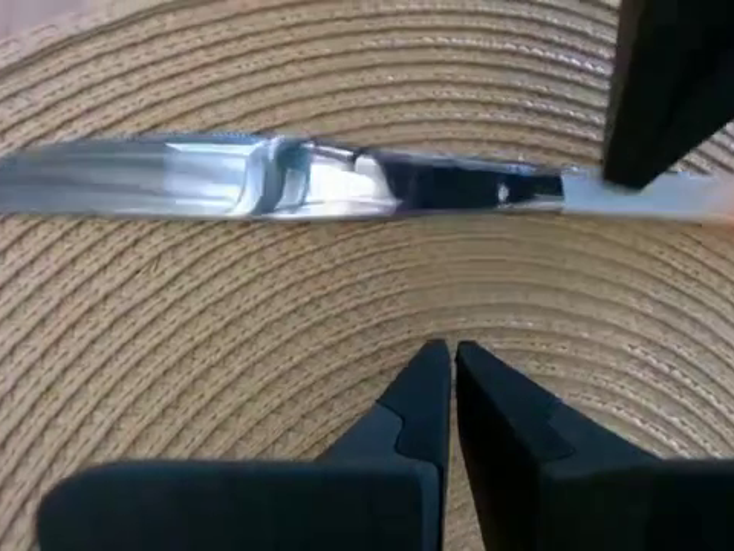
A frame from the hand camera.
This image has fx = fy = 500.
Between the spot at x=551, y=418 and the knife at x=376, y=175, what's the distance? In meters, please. 0.071 meters.
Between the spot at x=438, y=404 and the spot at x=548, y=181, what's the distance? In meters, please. 0.076 meters.
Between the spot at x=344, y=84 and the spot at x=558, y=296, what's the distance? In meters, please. 0.077 meters.
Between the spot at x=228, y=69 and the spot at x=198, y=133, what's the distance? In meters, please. 0.020 meters.
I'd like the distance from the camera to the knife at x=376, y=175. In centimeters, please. 11.8 centimeters.
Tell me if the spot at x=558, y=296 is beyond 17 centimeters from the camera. No.
